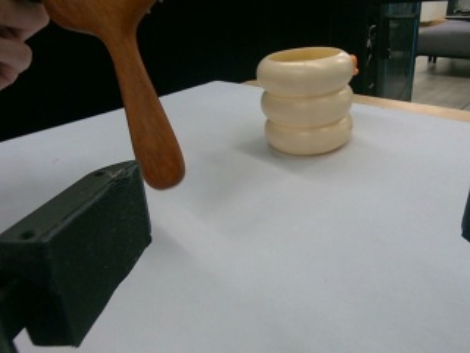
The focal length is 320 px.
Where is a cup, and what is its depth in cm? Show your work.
Pixel: (307, 99)
Opposite edges: (262, 101), (351, 101)
Span in the image = 351 - 262 = 89 px
True span: about 9.5 cm
Distance = focal length * true span / span in the image = 320 * 9.5 / 89 = 34.2 cm
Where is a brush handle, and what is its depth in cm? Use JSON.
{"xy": [144, 124], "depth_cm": 20.1}
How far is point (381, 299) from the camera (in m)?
0.185
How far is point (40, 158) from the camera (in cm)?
41.4
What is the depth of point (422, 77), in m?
3.248
